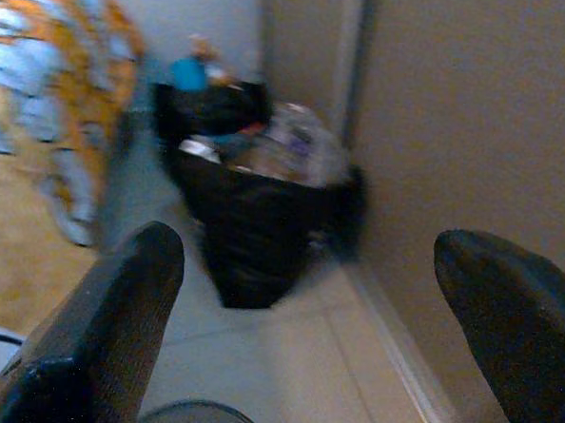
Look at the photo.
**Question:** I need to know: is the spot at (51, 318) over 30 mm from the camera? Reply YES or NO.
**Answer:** YES

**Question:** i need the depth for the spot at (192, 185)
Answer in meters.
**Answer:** 0.905 m

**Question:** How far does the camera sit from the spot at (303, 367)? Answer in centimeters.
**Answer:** 84.3 cm

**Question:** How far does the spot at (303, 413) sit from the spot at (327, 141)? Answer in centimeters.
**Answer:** 56.9 cm

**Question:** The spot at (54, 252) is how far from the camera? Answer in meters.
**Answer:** 0.515 m

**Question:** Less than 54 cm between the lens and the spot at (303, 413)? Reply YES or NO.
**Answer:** NO

